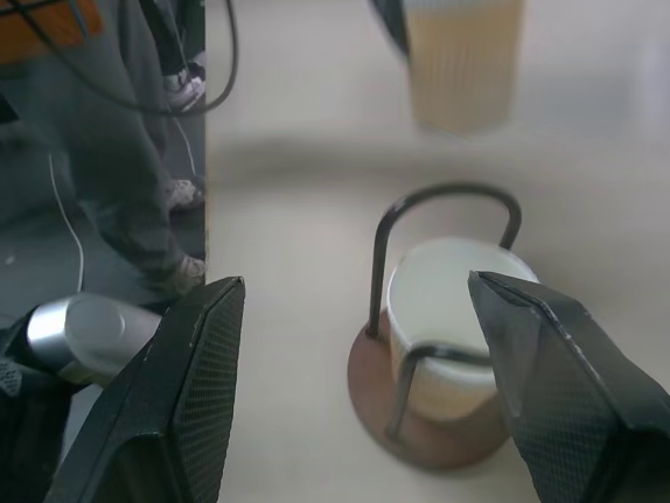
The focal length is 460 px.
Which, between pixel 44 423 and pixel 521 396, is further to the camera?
pixel 44 423

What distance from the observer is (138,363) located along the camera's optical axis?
6.7 cm

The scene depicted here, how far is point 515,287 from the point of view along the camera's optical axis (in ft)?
0.291

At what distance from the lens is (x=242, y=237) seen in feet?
1.211

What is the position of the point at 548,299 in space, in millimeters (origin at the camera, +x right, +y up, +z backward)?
(36, -8, -79)

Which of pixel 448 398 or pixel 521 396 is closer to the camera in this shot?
pixel 521 396

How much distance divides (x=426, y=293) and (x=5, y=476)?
13.06 inches

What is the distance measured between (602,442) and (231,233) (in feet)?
1.095

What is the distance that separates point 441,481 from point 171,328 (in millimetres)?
232

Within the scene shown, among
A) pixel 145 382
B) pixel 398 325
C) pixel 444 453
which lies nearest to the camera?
pixel 145 382

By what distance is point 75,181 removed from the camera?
861mm

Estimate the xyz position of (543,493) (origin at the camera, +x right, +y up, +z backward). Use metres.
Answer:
(0.033, -0.039, -0.075)

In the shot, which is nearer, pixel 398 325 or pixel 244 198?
pixel 398 325

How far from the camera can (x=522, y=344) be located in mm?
80

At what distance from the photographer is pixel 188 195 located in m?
1.283

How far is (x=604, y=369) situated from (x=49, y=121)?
2.837 ft

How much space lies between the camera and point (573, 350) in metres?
0.068

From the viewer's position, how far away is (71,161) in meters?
0.811

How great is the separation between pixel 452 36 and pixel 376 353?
0.188 m

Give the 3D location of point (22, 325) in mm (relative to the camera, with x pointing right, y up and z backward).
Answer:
(-292, -69, -415)

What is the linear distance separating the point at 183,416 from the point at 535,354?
5.5 centimetres

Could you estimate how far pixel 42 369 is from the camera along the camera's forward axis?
0.408 meters

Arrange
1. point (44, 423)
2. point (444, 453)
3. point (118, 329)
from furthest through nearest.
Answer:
point (118, 329) → point (44, 423) → point (444, 453)
